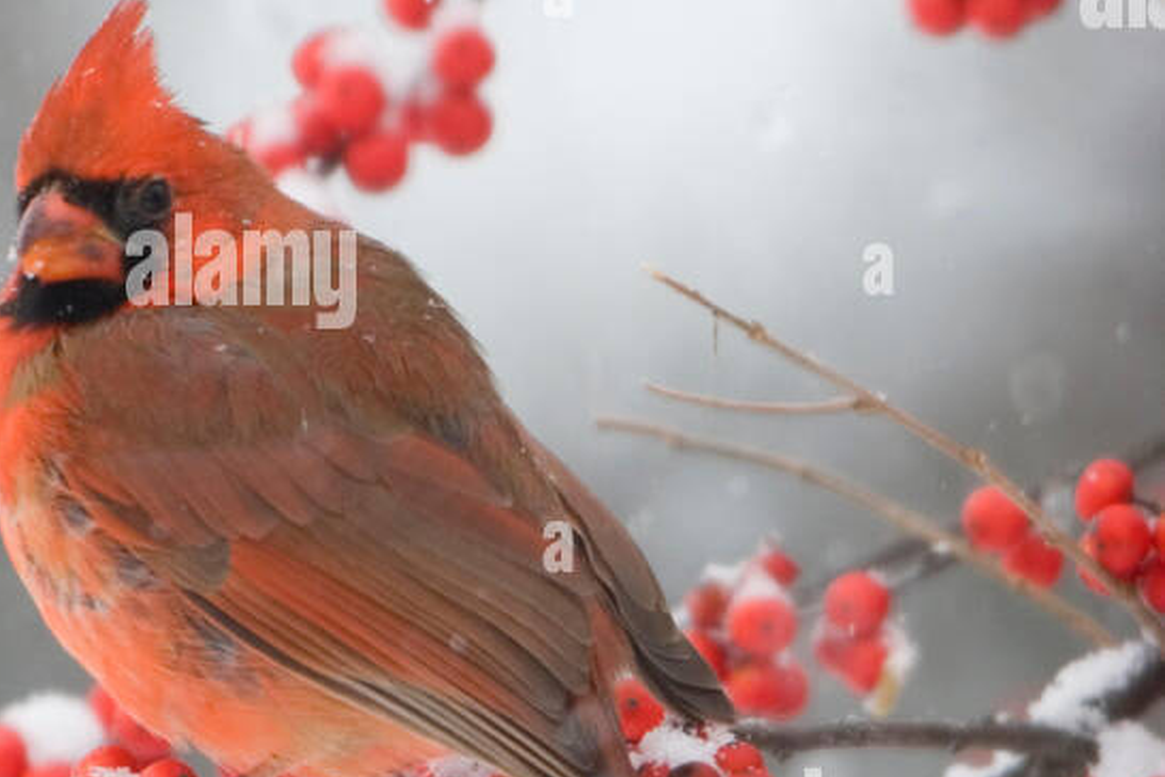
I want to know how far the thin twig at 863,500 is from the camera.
About 539 mm.

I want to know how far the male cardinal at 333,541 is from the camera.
About 612 mm.

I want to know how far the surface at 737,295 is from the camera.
About 713 mm.

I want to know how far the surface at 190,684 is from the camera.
About 607 mm.

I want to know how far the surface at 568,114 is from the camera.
About 720 mm.

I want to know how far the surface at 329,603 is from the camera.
About 605 mm.

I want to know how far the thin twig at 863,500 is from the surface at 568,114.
About 193 mm.

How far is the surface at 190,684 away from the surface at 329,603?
About 25 mm.

